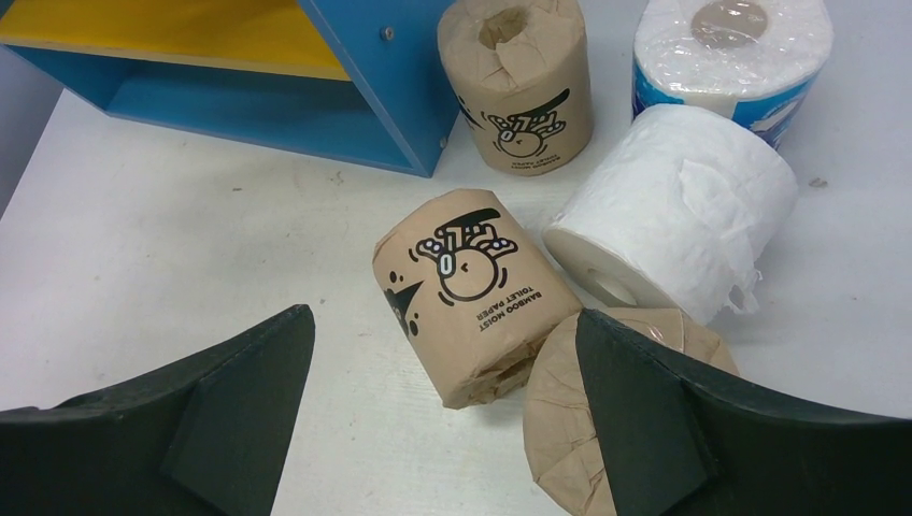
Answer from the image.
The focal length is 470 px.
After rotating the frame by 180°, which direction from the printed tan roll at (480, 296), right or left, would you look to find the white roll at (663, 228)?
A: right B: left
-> B
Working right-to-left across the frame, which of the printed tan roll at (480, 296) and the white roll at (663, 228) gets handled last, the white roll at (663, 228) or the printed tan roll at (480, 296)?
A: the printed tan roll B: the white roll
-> A
